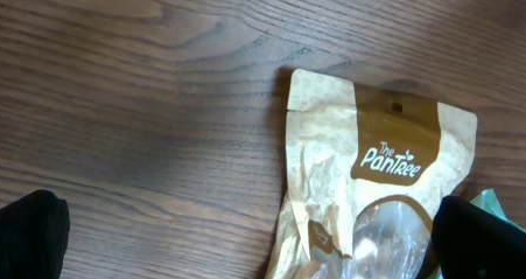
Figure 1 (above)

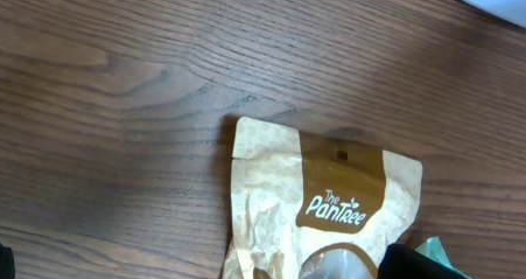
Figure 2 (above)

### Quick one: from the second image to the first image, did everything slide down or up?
up

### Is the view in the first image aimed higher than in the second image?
no

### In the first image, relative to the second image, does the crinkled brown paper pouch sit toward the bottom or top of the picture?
top

